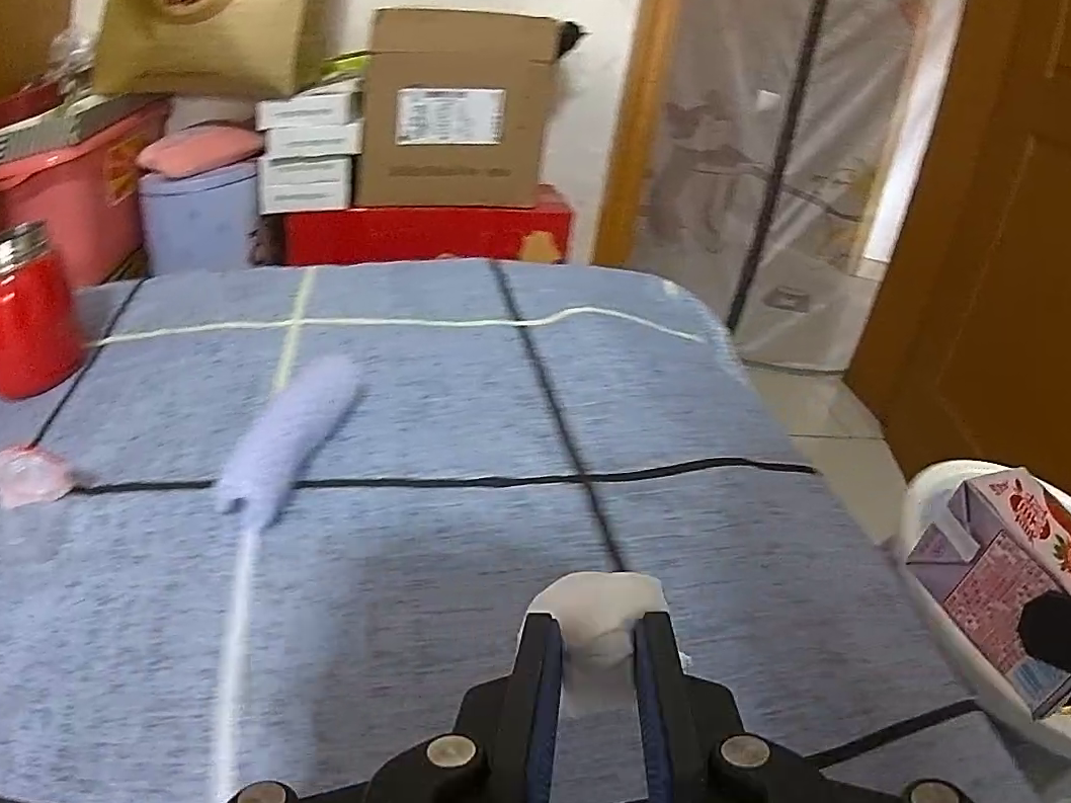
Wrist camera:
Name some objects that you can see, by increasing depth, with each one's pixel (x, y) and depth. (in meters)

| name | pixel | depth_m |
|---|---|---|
| light purple container | [209, 220] | 0.640 |
| brown cardboard box | [460, 104] | 0.673 |

